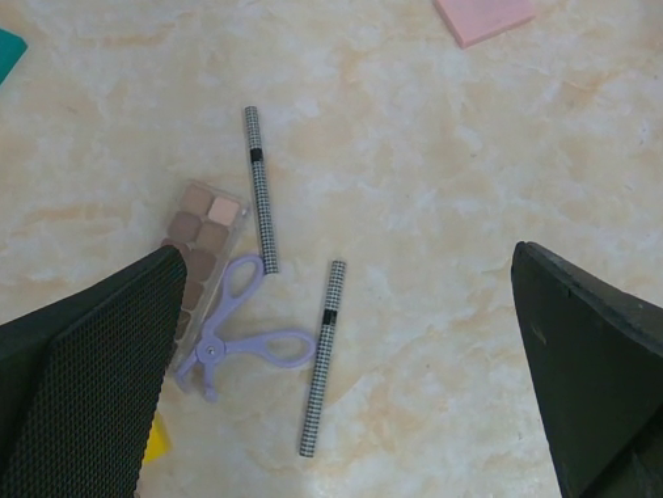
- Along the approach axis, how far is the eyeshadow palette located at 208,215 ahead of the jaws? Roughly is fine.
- Around 0.16 m
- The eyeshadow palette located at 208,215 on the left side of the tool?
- Yes
